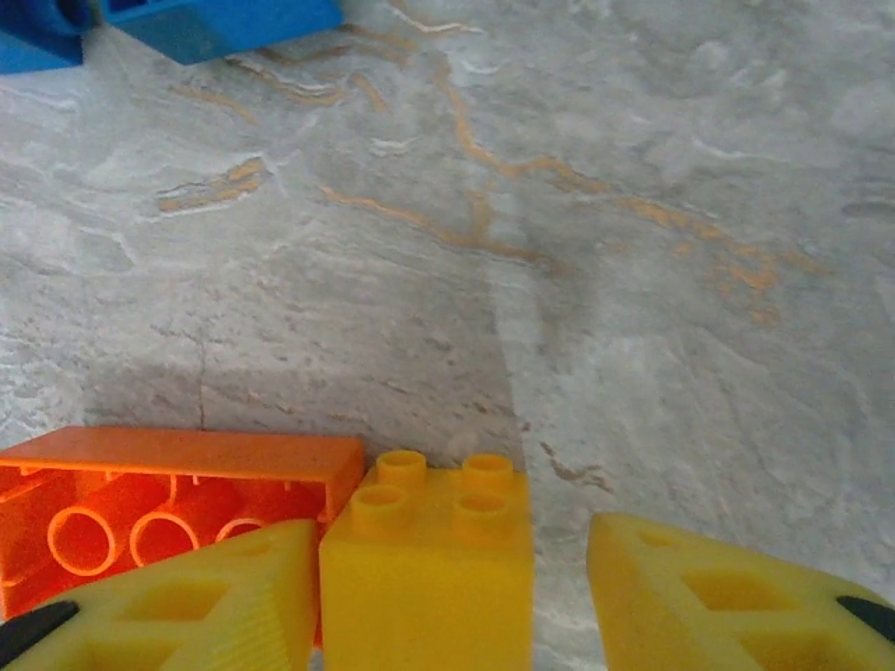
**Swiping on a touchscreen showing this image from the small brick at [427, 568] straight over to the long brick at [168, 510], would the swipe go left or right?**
left

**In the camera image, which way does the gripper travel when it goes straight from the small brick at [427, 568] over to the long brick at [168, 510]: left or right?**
left

